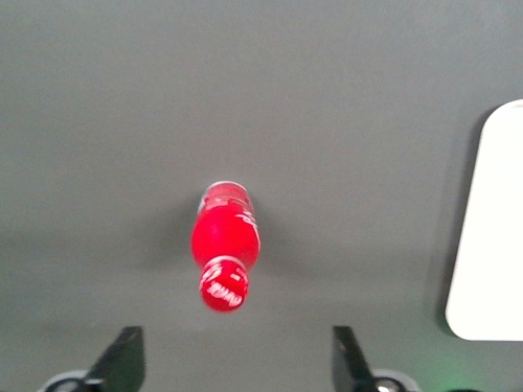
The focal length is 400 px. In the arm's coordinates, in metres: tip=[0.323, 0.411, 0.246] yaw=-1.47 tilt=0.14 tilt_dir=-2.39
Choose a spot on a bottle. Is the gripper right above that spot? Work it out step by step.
Bottle: pixel (226, 238)
Where the gripper would land: (229, 258)
Offset right in the picture ~ -0.001 m
Offset up in the picture ~ -0.001 m
Picture right, in the arm's axes = (cos(yaw), sin(yaw)) = (cos(-1.47), sin(-1.47)) = (0.101, -0.995)
Picture up, in the arm's axes = (-sin(yaw), cos(yaw)) = (0.995, 0.101)
Move = offset right * picture right + offset up * picture up = -0.001 * (0.101, -0.995) + (-0.001) * (0.995, 0.101) = (-0.001, 0.001) m
New position = tip + move = (0.323, 0.411) + (-0.001, 0.001) = (0.322, 0.412) m
Distance to move = sqrt((-0.001)**2 + 0.001**2) = 0.001 m
Lined up (within 0.02 m)? 0.001 < 0.02, so yes
